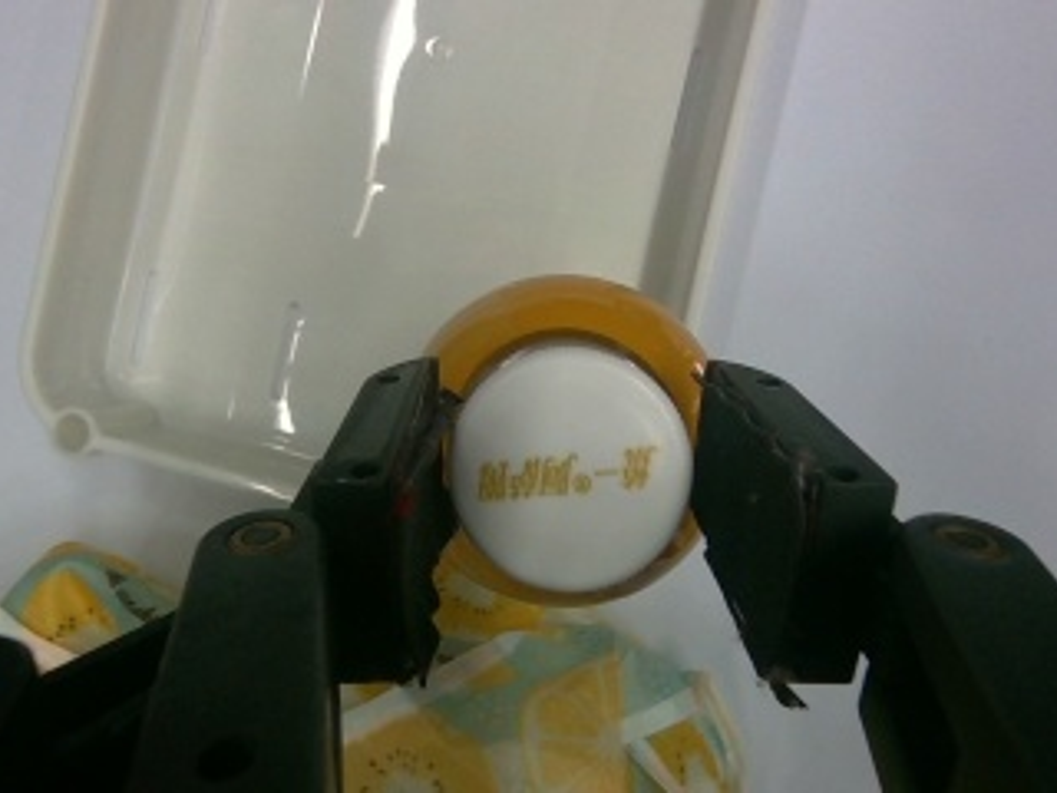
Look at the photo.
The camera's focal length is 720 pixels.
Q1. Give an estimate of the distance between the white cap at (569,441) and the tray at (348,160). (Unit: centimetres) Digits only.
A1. 19.3

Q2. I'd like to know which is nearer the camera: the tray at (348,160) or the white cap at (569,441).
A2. white cap

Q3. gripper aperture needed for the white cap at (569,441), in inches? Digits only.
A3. 1.3

